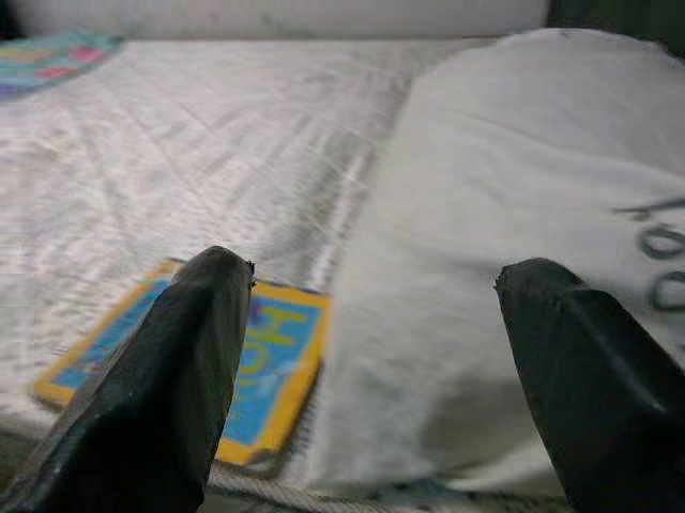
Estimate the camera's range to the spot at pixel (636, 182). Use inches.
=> 8.2 inches
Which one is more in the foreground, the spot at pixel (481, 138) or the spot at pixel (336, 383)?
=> The spot at pixel (336, 383)
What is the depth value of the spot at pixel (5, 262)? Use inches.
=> 18.1 inches
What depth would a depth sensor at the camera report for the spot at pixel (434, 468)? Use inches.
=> 9.1 inches
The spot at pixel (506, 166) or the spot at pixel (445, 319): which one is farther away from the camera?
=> The spot at pixel (506, 166)
